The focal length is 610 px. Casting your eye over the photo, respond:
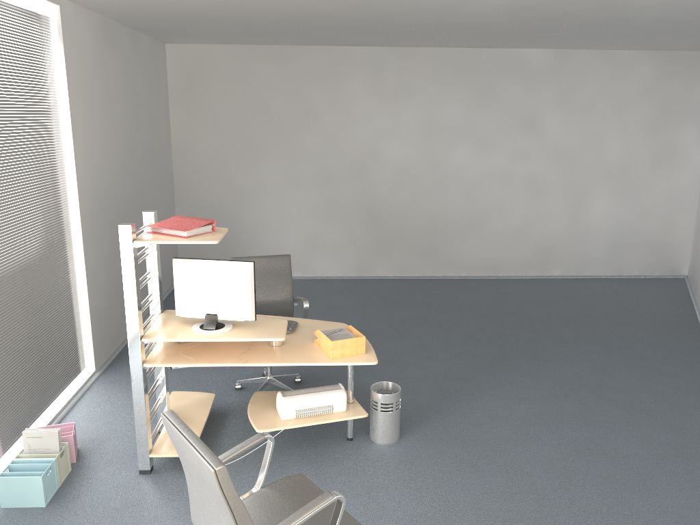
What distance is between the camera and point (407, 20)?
17.7ft

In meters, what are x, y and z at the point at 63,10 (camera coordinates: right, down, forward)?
(-2.13, -1.87, 4.50)

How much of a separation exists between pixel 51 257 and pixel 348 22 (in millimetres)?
3257

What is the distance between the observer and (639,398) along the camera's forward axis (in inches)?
190

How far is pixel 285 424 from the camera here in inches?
150

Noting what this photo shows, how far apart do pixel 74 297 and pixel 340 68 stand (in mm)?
4368

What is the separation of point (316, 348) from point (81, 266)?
7.53 ft

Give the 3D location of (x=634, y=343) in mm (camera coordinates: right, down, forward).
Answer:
(2809, 799, 5981)

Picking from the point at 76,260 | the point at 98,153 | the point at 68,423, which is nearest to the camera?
the point at 68,423

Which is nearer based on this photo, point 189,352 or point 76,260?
point 189,352

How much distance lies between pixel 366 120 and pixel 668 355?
172 inches

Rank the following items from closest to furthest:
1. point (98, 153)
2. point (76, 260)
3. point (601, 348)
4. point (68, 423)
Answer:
point (68, 423) < point (76, 260) < point (98, 153) < point (601, 348)

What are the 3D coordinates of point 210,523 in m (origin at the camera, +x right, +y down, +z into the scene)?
(-0.54, 1.01, 2.34)

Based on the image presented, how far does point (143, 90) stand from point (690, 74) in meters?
6.74

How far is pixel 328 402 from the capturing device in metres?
3.89

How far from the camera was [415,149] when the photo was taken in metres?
7.87

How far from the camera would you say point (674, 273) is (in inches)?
332

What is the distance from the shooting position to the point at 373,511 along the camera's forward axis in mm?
3417

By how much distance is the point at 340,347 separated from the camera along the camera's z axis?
12.1 feet

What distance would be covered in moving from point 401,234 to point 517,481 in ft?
15.6

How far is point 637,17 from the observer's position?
513 cm

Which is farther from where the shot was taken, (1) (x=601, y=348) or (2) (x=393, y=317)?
(2) (x=393, y=317)
